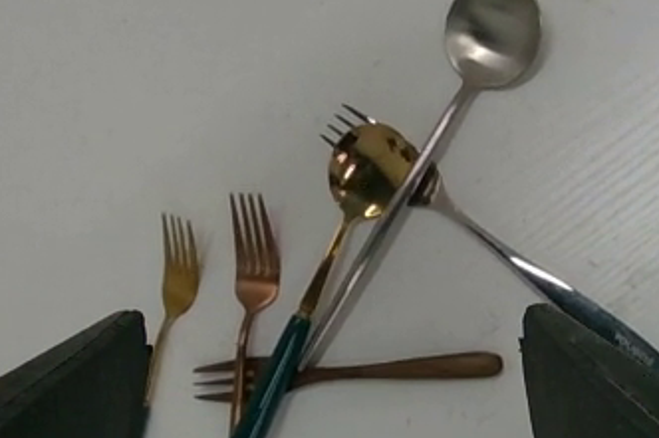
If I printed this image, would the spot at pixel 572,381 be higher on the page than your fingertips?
No.
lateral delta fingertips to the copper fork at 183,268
9.2 centimeters to the left.
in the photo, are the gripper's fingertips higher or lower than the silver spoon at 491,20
Lower.
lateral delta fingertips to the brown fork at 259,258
4.7 centimeters to the left.
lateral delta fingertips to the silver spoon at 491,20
6.5 centimeters to the right.
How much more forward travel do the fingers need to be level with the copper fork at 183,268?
17.9 centimeters.
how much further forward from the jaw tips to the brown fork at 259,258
17.0 centimeters.
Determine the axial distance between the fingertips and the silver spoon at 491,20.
21.7 centimeters.
